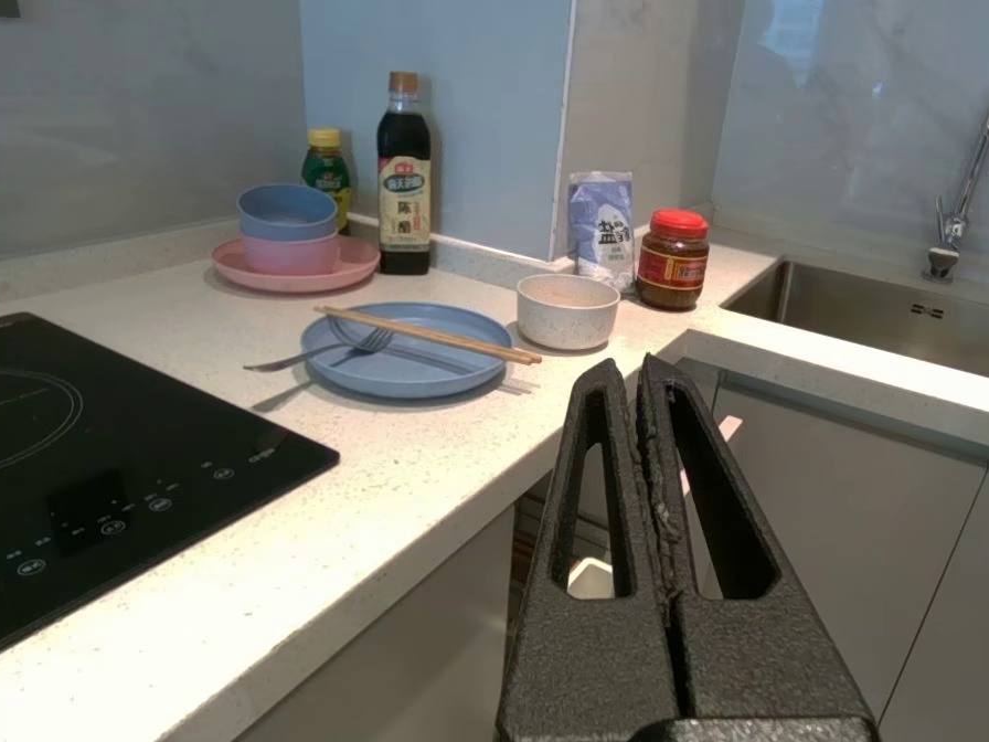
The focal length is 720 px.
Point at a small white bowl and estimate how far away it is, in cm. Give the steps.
Location: (584, 310)
Edges: (518, 311), (616, 311)
Apparent span = 616 − 518 = 98 px
Physical span ≈ 10.5 cm
Depth = focal length × physical span / apparent span = 720 × 10.5 / 98 = 77.1 cm
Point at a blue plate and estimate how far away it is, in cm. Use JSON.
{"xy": [432, 377], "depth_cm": 67.1}
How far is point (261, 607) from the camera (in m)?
0.398
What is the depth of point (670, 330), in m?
0.878
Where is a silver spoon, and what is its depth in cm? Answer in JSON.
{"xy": [382, 335], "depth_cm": 73.2}
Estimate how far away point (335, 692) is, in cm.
49.4
